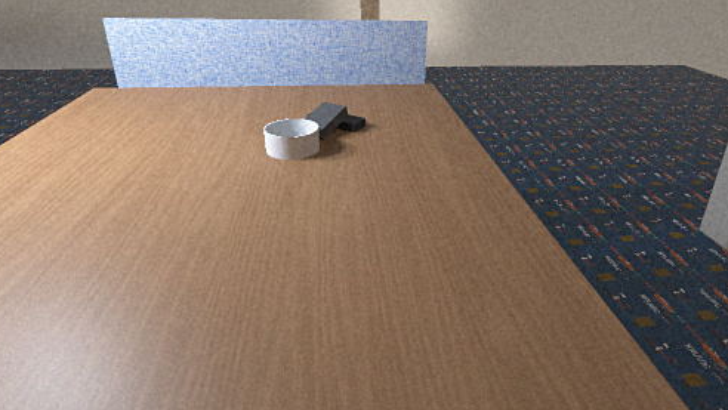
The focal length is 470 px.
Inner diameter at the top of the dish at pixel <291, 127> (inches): 3.6
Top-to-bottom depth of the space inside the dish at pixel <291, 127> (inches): 1.5
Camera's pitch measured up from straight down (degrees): 61
